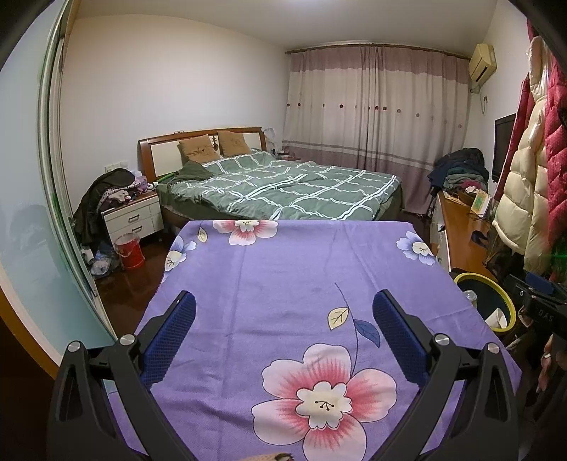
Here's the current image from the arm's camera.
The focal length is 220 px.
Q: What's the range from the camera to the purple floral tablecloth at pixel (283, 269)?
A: 16.8 inches
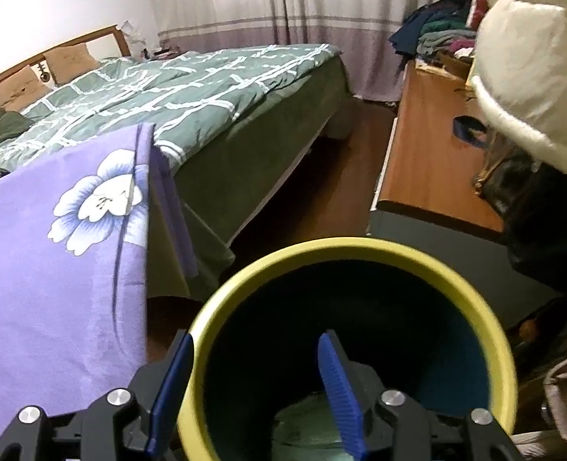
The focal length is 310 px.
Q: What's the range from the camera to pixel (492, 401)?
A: 6.1 inches
